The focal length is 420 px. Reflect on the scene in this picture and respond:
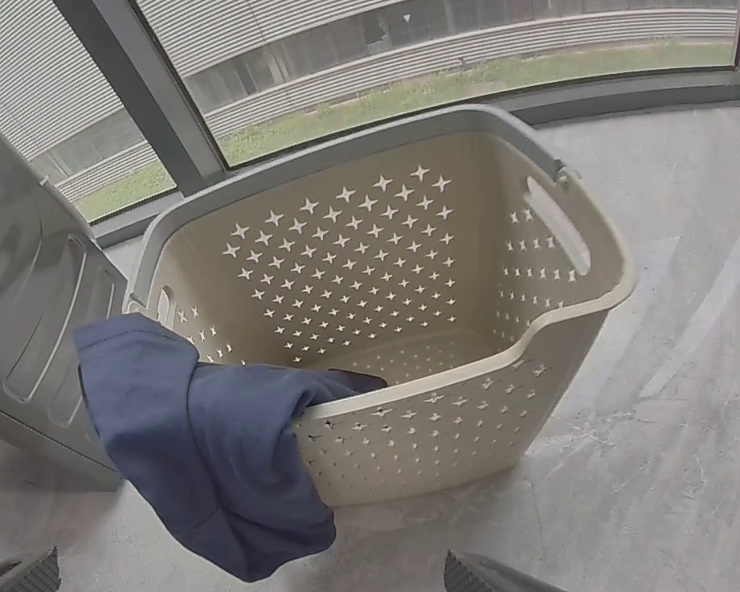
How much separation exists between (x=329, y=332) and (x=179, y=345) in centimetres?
32.9

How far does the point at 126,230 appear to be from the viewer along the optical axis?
1.037m

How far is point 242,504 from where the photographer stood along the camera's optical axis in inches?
9.90

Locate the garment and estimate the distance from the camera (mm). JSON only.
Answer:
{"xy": [200, 437], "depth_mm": 224}

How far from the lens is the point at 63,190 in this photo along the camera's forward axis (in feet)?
3.068

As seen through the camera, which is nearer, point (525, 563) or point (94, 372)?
point (94, 372)

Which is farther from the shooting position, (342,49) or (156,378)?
(342,49)

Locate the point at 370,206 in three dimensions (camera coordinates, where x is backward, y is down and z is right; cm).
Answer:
(-45.6, -9.6, 0.2)

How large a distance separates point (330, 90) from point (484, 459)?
2.683ft

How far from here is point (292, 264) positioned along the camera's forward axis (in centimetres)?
49.1

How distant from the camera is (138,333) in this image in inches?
10.79

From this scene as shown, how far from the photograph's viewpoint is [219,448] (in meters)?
0.223

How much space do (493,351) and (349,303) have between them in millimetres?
217

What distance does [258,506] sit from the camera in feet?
0.833

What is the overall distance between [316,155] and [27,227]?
1.416 ft

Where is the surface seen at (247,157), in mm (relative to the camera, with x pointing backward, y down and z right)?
(-992, -352, -287)

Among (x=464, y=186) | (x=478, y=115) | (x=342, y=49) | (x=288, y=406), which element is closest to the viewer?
(x=288, y=406)

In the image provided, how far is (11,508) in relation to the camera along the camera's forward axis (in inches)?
21.62
